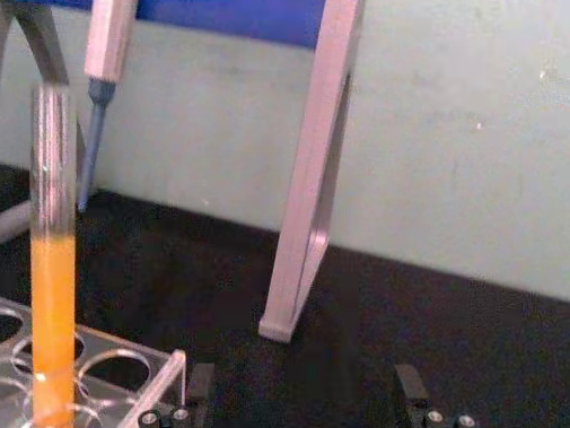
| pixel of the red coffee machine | Not in frame. |
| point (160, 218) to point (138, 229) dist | 36 mm. |
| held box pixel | Not in view. |
